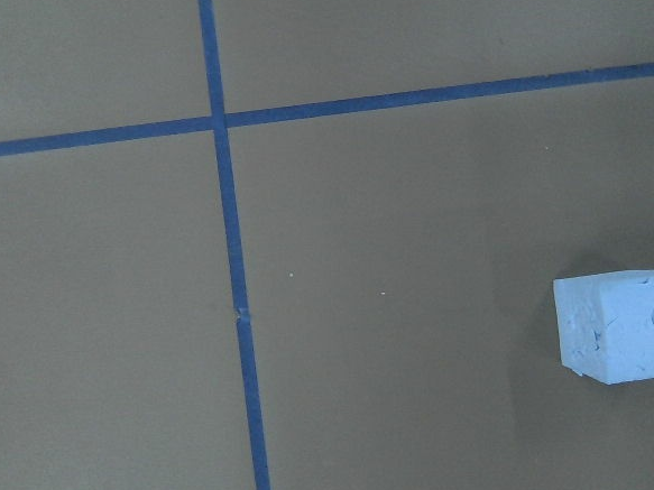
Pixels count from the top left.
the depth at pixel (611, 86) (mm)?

377 millimetres

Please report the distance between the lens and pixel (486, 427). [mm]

363 millimetres

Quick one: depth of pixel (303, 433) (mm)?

360 millimetres

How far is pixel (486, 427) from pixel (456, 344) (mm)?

62 millimetres

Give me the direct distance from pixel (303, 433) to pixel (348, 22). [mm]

292 millimetres

